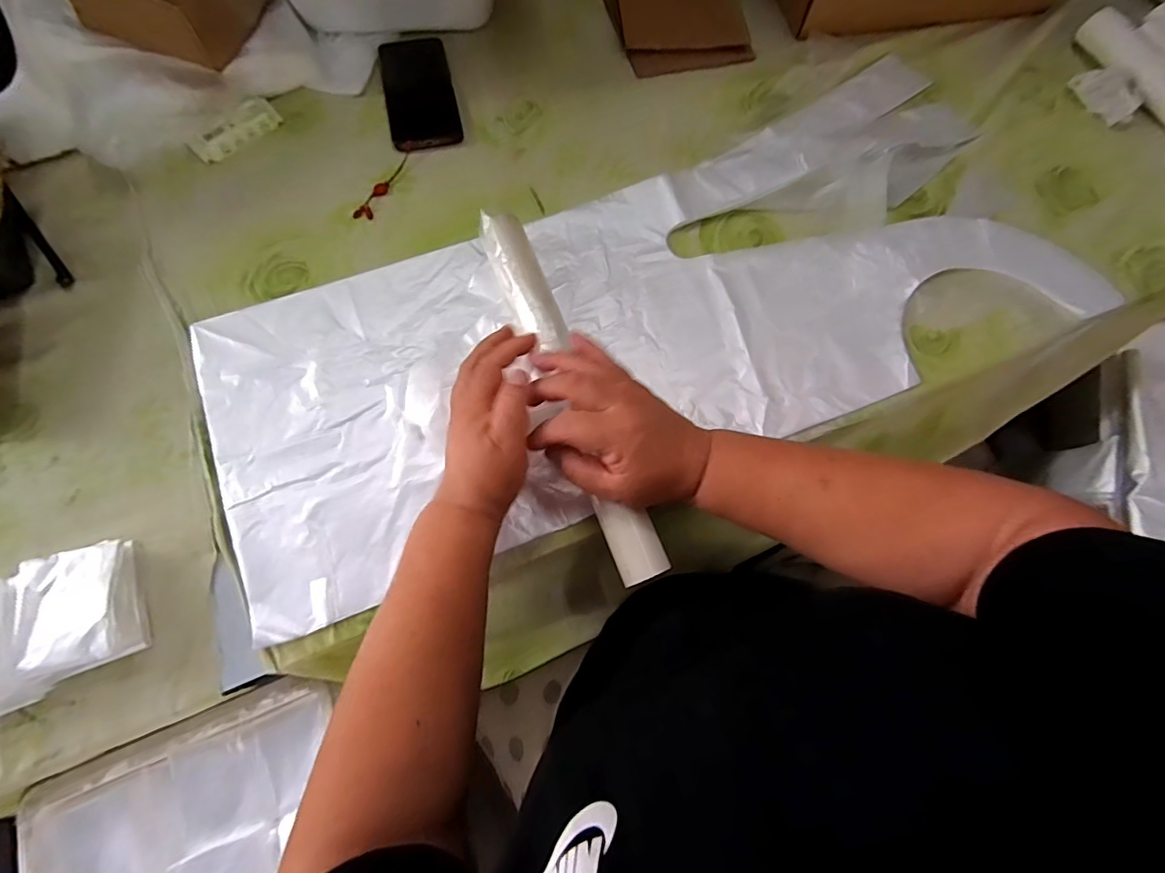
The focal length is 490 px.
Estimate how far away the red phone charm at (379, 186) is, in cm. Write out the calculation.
Edge pixels: (408, 153), (357, 220)
Real span across the line of sight: about 9.0 cm
Span in the image = sqrt((408 - 357)^2 + (220 - 153)^2) = 84 px
Distance from the camera = focal length * real span / span in the image = 490 * 9.0 / 84 = 52.5 cm
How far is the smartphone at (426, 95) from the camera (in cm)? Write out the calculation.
Edge pixels: (410, 39), (430, 149)
Real span across the line of sight: about 12.7 cm
Span in the image = sqrt((430 - 410)^2 + (149 - 39)^2) = 112 px
Distance from the camera = focal length * real span / span in the image = 490 * 12.7 / 112 = 55.6 cm
